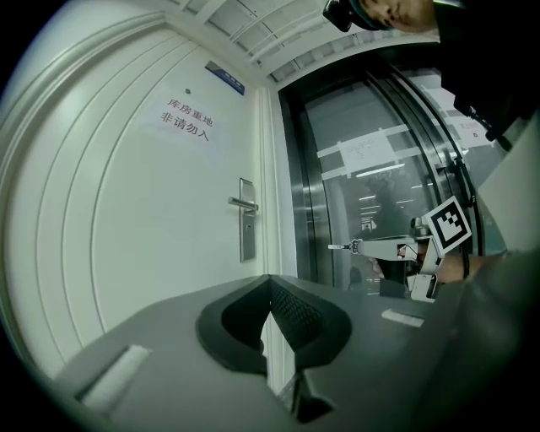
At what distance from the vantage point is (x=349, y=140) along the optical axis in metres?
0.731

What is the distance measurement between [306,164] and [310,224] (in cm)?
44.1

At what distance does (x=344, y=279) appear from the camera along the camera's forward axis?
0.656 m

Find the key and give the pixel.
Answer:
(340, 247)

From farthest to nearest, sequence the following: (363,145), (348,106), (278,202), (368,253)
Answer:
(348,106), (363,145), (278,202), (368,253)

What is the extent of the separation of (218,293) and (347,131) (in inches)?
43.17

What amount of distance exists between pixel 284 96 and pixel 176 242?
1487mm

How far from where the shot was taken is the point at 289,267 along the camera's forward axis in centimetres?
64.1

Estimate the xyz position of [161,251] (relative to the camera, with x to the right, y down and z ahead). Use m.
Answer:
(-0.279, 0.097, 0.258)

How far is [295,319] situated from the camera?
0.230ft

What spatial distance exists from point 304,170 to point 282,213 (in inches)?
15.86

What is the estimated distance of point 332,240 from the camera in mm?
739

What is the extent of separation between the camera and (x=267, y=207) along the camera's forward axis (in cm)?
56.3

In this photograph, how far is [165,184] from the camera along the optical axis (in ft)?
0.946

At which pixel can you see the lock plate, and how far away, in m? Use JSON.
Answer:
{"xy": [246, 232], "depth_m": 0.483}

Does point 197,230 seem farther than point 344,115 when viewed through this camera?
No

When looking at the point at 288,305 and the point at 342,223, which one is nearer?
the point at 288,305

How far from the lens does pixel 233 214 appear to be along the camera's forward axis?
45.8 cm

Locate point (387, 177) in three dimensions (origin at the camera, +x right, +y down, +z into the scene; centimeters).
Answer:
(67.1, -20.5, 57.1)
